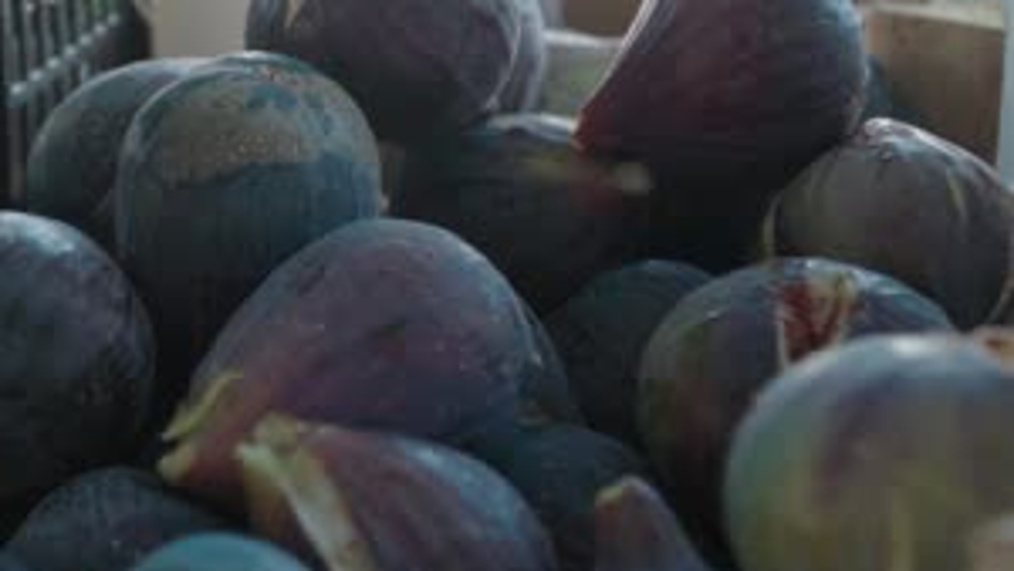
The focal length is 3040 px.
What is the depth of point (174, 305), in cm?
55.8
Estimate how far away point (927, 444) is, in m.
0.447
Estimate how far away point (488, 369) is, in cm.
51.2
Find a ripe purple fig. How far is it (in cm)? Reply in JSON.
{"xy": [735, 69], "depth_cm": 57.3}
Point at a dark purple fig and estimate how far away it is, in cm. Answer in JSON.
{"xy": [366, 353], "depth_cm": 50.6}
